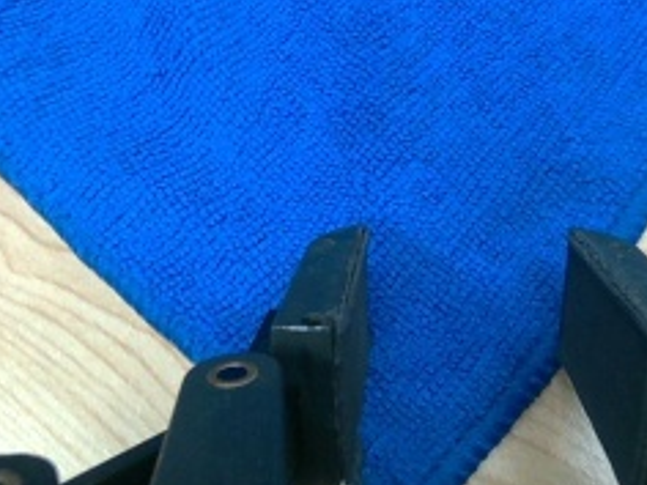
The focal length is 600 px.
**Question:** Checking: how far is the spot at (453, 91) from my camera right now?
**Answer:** 11.1 cm

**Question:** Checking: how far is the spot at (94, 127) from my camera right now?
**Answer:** 11.5 cm

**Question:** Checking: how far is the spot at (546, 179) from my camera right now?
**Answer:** 10.0 cm

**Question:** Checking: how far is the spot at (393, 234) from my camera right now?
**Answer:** 10.0 cm

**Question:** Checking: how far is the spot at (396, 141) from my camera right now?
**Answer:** 10.8 cm

